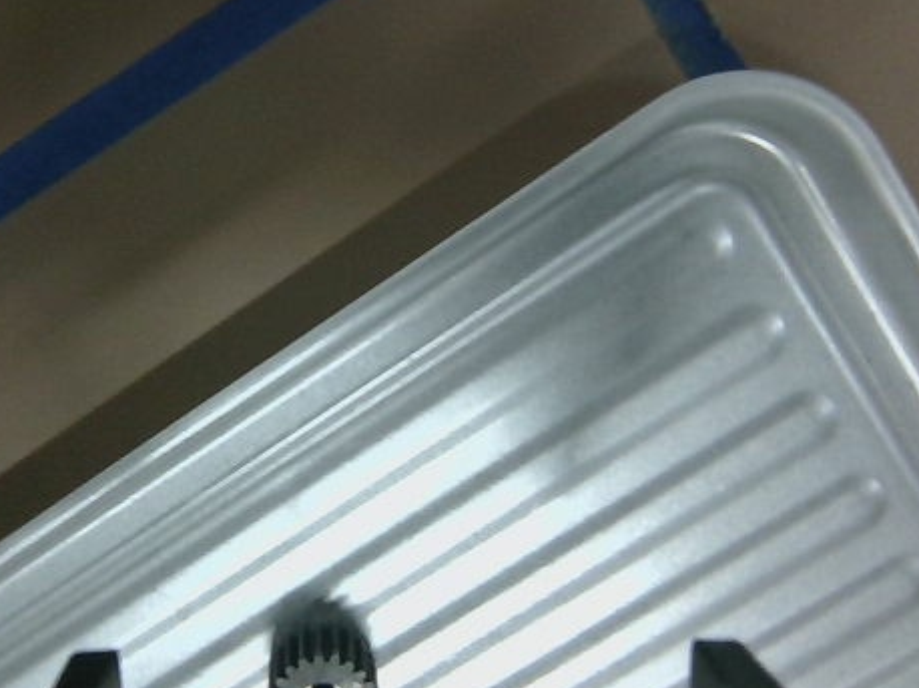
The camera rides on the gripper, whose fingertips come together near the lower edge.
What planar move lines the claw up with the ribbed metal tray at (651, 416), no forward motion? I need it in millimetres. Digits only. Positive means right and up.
+49, +41
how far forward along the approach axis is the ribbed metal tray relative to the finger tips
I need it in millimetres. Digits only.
22
